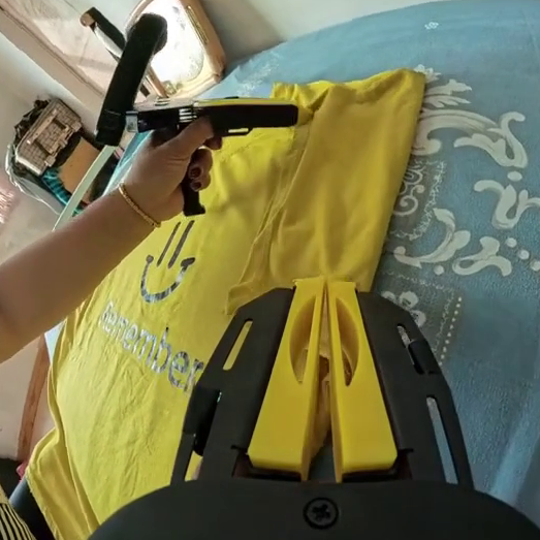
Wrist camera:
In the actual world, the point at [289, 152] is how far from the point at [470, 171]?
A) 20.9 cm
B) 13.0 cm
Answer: A
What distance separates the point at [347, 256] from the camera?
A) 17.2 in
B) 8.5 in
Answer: B
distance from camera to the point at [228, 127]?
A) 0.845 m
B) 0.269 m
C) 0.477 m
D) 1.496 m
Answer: B
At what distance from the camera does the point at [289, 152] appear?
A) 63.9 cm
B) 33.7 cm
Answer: B
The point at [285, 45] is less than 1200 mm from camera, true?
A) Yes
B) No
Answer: A
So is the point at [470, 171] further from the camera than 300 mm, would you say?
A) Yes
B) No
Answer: B
